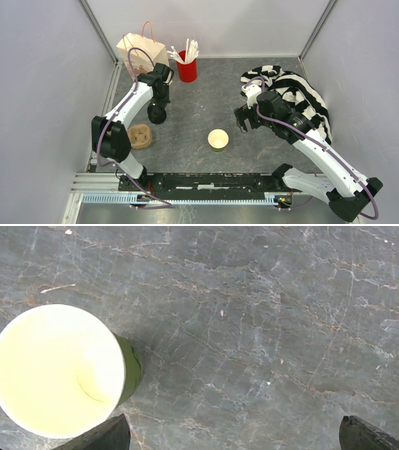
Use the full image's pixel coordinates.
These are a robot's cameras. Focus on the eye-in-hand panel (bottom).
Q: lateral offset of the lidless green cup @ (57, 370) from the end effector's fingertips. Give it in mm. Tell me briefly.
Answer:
Something like 121 mm left.
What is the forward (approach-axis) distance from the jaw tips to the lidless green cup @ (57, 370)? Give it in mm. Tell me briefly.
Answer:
Still 85 mm.
